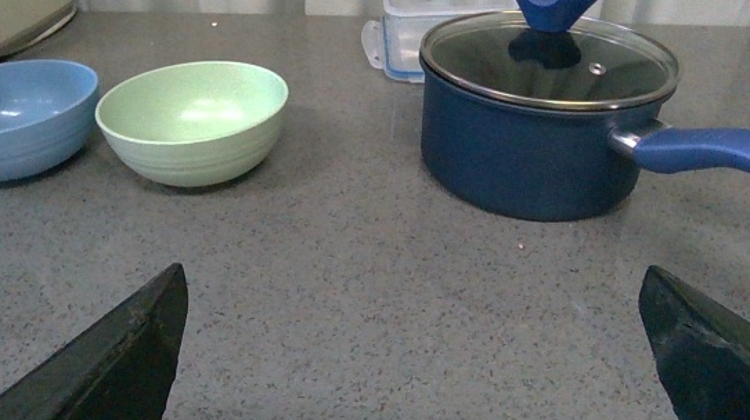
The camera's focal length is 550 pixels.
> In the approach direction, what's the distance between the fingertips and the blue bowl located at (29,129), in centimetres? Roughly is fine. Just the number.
25
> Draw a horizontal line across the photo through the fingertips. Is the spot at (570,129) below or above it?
above
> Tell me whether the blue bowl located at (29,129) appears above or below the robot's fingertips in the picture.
above
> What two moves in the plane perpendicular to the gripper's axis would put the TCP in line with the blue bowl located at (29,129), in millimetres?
left: 226, down: 97
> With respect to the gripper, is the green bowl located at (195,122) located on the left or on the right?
left
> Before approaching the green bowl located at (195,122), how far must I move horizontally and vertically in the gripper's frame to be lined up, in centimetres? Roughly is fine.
left: 14, down: 13
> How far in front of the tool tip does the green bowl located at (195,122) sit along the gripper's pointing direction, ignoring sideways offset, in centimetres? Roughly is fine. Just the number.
32
